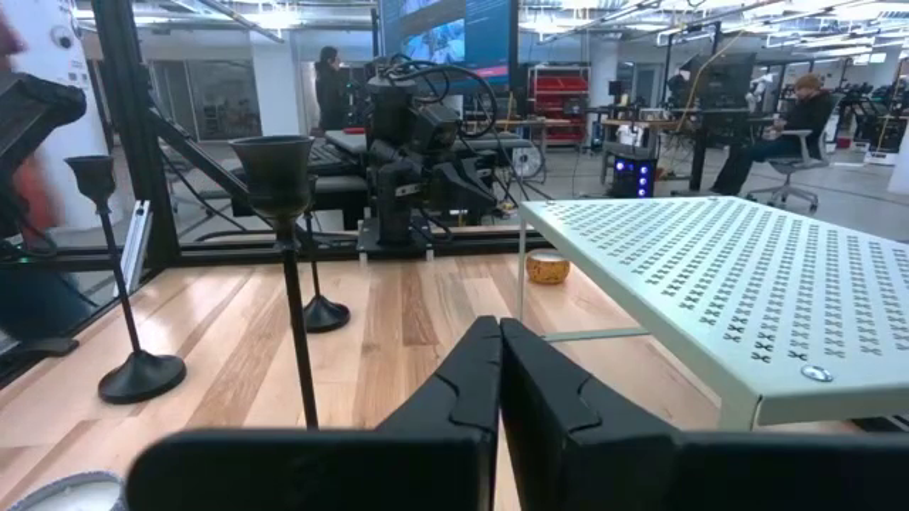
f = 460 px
the tall holder seen at (149, 374) left or right of hand - left
forward distance from fingertips along the gripper's axis to the tall holder seen at (149, 374) - 25 cm
